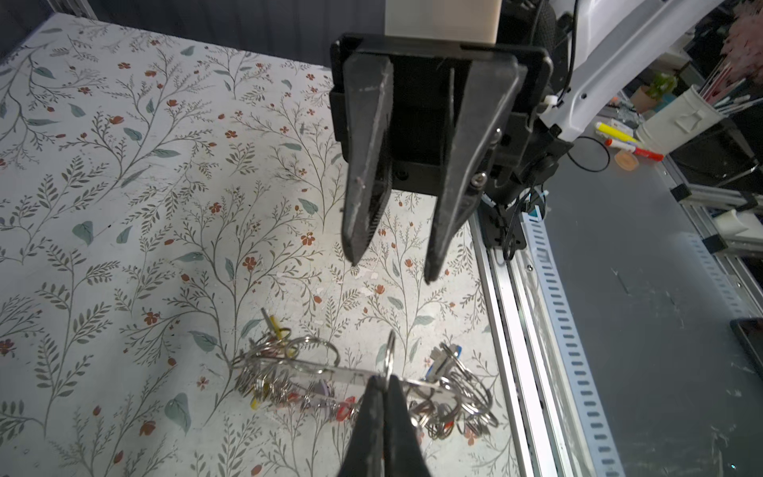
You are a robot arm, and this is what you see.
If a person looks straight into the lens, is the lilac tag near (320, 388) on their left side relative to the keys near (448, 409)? no
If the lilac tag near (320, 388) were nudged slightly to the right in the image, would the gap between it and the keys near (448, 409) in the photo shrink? yes
